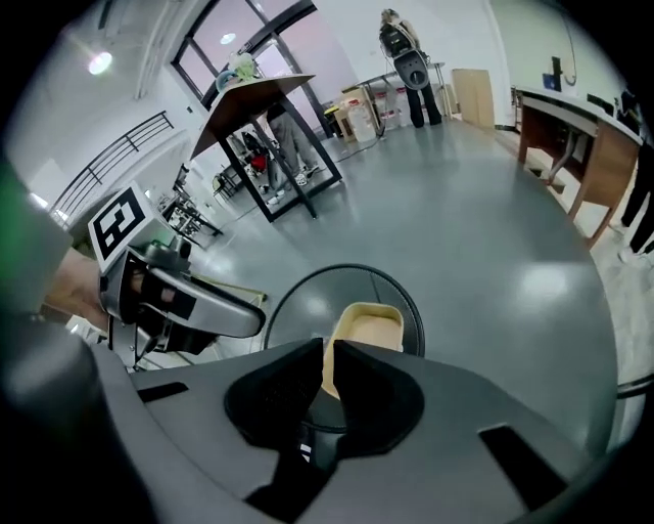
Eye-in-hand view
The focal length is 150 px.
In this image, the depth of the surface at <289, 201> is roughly 106 cm.
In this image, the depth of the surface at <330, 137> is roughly 248 cm.
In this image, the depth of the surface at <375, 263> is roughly 53 cm.
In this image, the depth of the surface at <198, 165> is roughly 304 cm.
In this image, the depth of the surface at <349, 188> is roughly 91 cm.
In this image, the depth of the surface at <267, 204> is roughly 102 cm.
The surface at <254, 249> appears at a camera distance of 98 cm.
